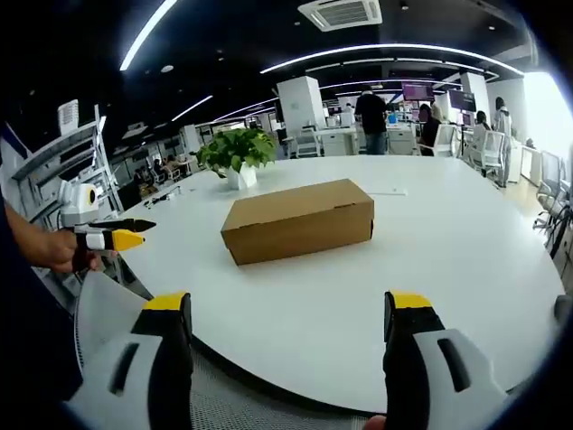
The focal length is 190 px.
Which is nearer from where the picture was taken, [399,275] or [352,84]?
[399,275]

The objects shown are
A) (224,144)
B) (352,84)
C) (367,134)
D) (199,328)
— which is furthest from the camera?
(352,84)

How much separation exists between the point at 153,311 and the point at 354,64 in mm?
6119

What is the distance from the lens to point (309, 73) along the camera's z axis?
4.649 m

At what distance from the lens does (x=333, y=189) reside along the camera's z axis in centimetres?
42.0

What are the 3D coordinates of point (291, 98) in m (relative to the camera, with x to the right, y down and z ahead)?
(0.155, -3.609, 5.082)

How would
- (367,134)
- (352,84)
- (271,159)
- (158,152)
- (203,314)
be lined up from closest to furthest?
1. (203,314)
2. (271,159)
3. (367,134)
4. (352,84)
5. (158,152)

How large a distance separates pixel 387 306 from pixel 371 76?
699.6 centimetres

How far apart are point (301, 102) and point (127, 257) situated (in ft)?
19.258

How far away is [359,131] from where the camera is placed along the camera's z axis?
2797 millimetres

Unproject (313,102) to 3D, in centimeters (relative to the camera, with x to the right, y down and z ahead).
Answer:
(81.0, -340.1, 500.4)

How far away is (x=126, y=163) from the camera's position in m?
4.965

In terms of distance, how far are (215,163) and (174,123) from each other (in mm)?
6852

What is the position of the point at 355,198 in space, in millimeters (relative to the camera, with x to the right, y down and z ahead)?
(135, -32, 354)

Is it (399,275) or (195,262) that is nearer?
(399,275)

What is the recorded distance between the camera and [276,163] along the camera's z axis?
4.449 feet

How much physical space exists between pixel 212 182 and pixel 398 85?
657.9 cm

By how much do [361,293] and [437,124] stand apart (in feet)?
8.700

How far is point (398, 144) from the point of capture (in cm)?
252.7

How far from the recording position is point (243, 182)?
88.9 cm

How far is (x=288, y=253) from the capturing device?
37.8cm

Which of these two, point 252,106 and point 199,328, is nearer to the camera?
point 199,328

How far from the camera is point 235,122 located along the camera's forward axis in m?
5.923
